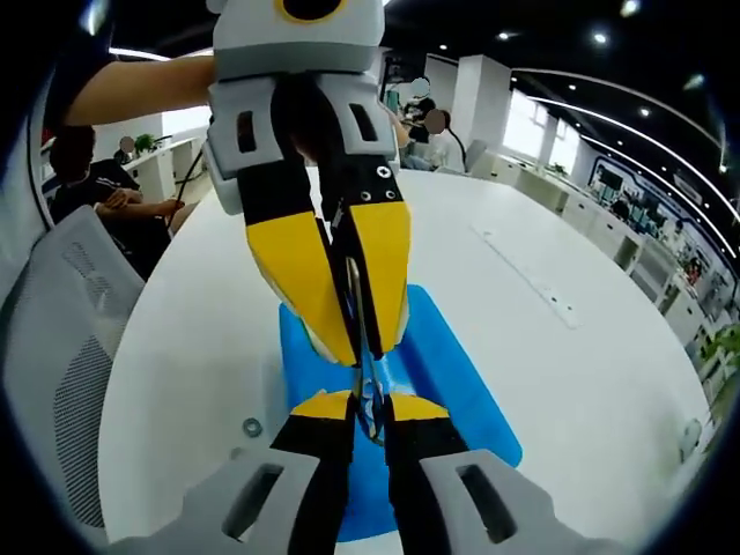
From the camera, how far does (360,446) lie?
14.5 centimetres

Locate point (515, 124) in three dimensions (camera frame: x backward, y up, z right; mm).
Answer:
(-3546, 3210, 2892)

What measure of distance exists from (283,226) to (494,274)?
348mm

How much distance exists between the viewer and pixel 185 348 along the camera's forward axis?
181mm

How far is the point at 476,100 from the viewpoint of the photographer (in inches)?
114.38

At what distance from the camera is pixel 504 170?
2710 mm

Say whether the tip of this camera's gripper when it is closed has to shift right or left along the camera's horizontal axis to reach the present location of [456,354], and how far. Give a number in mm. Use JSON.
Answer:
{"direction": "right", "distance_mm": 56}

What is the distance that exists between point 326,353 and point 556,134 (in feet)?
22.217

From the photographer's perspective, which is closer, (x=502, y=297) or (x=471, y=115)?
(x=502, y=297)

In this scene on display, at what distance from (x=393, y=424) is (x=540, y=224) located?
2.461 ft

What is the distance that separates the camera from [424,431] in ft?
0.236

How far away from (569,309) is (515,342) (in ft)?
0.550

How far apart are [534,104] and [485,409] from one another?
6.183m

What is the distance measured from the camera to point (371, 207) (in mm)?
77

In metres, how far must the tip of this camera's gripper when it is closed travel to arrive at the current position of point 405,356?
0.091

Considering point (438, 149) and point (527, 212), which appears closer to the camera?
point (527, 212)

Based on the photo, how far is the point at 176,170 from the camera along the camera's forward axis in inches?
104.50

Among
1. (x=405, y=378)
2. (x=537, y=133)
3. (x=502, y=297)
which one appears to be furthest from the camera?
(x=537, y=133)

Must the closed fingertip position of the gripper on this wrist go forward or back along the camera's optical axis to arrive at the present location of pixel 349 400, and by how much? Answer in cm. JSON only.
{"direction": "back", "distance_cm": 3.5}

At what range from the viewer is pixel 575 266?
42.2 cm

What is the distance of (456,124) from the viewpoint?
3.462 metres

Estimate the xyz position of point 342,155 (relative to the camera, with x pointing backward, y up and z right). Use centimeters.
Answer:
(-8.0, 4.6, -1.1)

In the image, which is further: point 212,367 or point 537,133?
point 537,133

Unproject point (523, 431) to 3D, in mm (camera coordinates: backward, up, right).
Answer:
(-156, -133, 134)

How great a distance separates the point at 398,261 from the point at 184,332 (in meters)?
0.241

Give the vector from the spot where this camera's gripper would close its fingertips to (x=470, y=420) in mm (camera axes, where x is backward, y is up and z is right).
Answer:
(-14, -33, 63)

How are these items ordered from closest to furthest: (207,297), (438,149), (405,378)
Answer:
(405,378)
(207,297)
(438,149)
